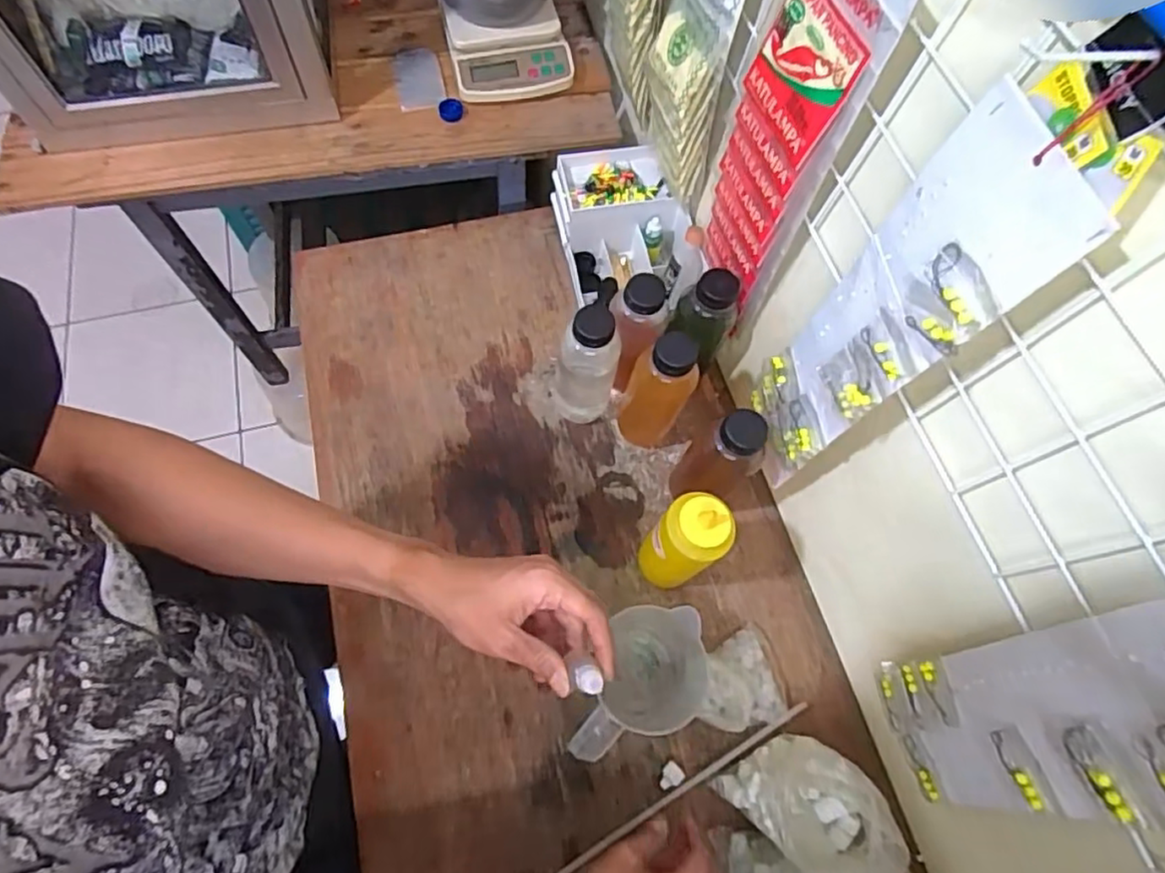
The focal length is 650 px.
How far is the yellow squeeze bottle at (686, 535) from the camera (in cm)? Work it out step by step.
Edges: (646, 581), (725, 502)
Physical size ≈ 10.7 cm
Apparent size = sqrt((725 - 646)^2 + (581 - 502)^2) = 112 px
Depth = focal length * physical size / apparent size = 650 * 10.7 / 112 = 62.1 cm
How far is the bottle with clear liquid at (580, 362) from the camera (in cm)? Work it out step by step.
Edges: (601, 301), (574, 423)
Physical size ≈ 13.4 cm
Apparent size = sqrt((601 - 574)^2 + (423 - 301)^2) = 125 px
Depth = focal length * physical size / apparent size = 650 * 13.4 / 125 = 69.7 cm
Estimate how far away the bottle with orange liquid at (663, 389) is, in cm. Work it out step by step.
Edges: (689, 337), (626, 443)
Physical size ≈ 13.1 cm
Apparent size = sqrt((689 - 626)^2 + (443 - 337)^2) = 123 px
Depth = focal length * physical size / apparent size = 650 * 13.1 / 123 = 69.2 cm
